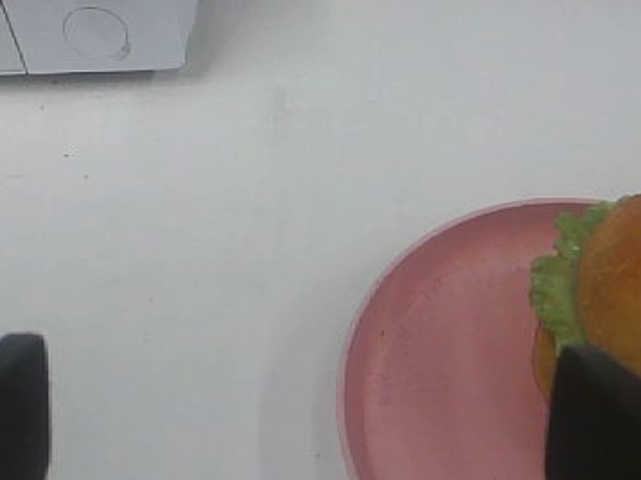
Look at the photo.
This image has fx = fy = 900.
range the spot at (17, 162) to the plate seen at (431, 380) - 26 centimetres.
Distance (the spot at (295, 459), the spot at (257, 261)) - 10 centimetres.
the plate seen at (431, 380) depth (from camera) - 40 centimetres.
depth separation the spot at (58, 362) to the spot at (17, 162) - 8 centimetres.
